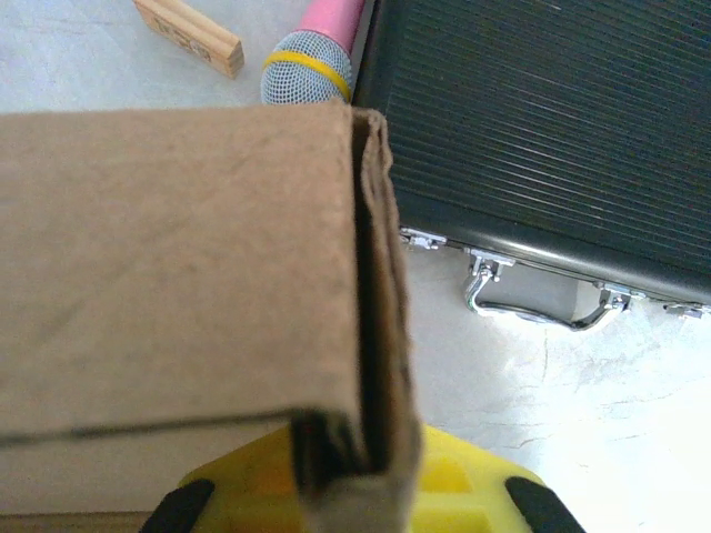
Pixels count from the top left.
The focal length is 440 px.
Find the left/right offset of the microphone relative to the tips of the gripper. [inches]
left 1.0
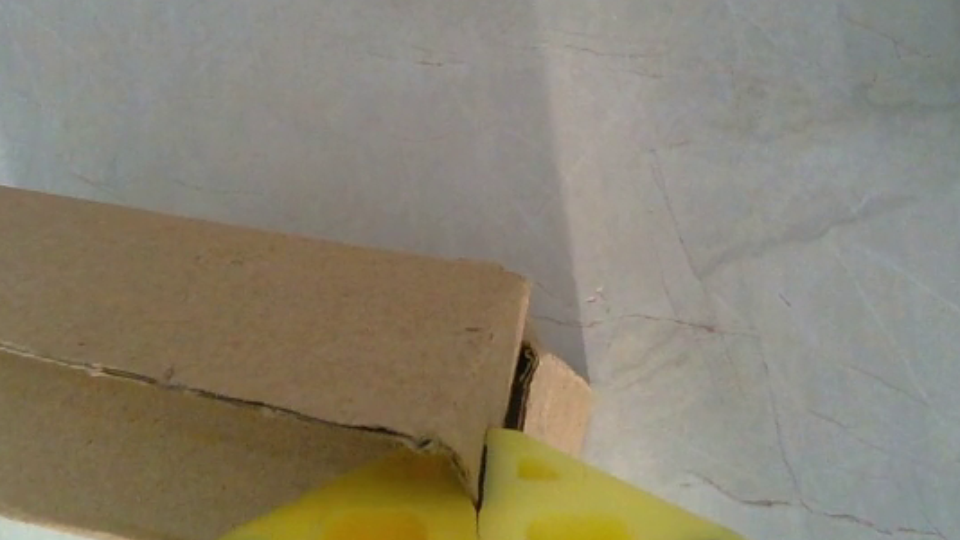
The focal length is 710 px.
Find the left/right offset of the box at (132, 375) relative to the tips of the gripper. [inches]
left 1.8
